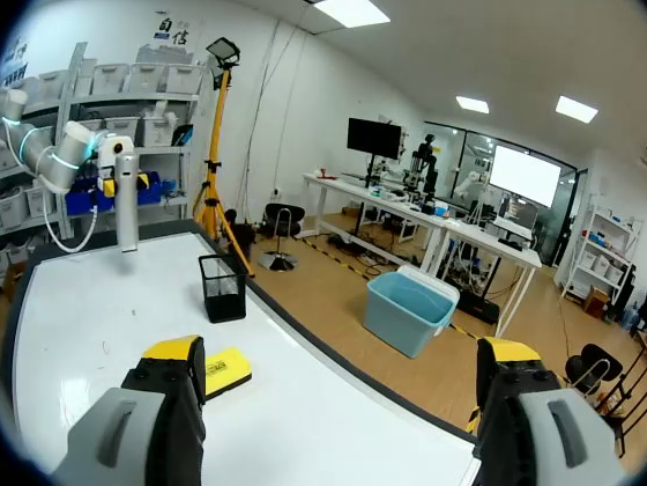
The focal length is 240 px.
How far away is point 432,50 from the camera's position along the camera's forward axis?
82.97 inches

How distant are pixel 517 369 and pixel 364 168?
4.385 m

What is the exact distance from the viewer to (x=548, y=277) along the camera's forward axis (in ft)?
9.580

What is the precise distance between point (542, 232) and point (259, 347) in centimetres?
612.2

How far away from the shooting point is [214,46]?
45.63 inches

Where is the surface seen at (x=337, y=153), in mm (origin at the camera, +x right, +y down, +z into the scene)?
(210, -1377, 3573)

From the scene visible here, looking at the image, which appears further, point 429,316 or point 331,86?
point 331,86

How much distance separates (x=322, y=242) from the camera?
2872 mm

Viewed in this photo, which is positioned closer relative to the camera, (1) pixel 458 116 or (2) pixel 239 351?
(2) pixel 239 351

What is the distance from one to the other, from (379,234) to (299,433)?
340.2cm

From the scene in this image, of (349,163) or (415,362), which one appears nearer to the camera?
(415,362)

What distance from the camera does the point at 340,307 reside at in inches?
70.04

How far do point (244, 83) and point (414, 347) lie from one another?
2.866 metres

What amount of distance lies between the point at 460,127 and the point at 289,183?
4335mm

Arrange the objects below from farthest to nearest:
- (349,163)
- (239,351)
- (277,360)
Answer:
1. (349,163)
2. (277,360)
3. (239,351)

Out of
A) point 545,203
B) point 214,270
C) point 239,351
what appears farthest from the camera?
point 545,203

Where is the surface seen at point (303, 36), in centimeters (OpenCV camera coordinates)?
(-31.7, -260.3, 226.5)

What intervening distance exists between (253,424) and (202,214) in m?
1.953

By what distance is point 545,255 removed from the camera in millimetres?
3826

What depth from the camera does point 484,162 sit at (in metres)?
4.429

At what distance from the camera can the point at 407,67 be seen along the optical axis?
2890 millimetres

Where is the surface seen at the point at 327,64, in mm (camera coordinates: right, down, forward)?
(10, -2468, 2722)

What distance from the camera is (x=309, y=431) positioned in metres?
0.240
